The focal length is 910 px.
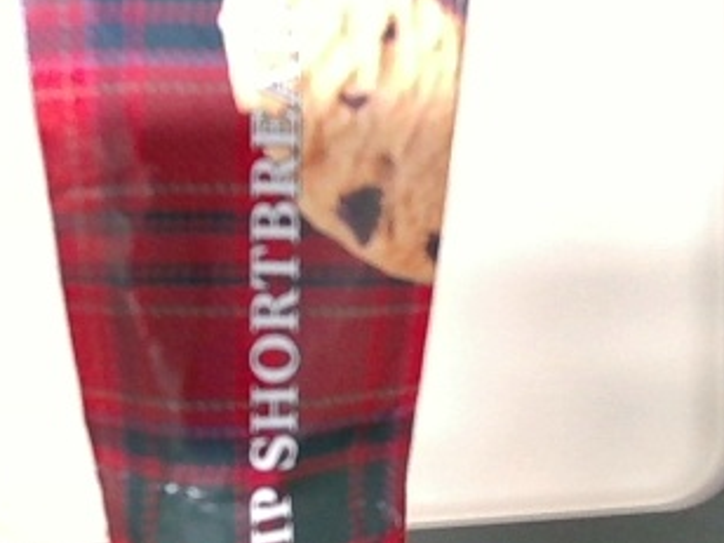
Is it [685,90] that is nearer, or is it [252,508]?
[252,508]

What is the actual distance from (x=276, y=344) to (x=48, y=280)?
394mm

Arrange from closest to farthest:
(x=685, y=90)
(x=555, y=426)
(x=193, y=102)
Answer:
(x=193, y=102)
(x=685, y=90)
(x=555, y=426)

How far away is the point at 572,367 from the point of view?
43.6cm

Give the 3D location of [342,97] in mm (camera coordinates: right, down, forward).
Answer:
(-2, -14, 76)

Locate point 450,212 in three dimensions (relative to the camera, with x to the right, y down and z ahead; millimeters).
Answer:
(41, -26, 428)

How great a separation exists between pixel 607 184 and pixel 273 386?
0.367 meters

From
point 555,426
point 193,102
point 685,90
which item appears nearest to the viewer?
point 193,102

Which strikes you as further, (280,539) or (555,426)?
(555,426)

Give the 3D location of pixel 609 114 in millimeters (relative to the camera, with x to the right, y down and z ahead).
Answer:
(111, -69, 417)

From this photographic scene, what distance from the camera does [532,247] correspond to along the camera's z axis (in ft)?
1.404

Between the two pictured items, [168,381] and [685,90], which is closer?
[168,381]

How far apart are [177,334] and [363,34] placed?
0.095 feet

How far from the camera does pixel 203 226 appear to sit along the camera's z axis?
0.074 meters

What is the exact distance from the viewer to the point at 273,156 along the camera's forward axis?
7.4 cm

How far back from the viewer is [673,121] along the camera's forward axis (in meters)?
0.416

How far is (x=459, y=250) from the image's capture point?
0.430m

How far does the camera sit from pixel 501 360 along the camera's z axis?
437 millimetres

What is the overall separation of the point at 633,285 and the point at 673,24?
115 millimetres

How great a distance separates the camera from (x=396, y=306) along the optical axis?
0.083 meters

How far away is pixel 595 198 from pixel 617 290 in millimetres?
44

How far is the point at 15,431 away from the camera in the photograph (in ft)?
1.493
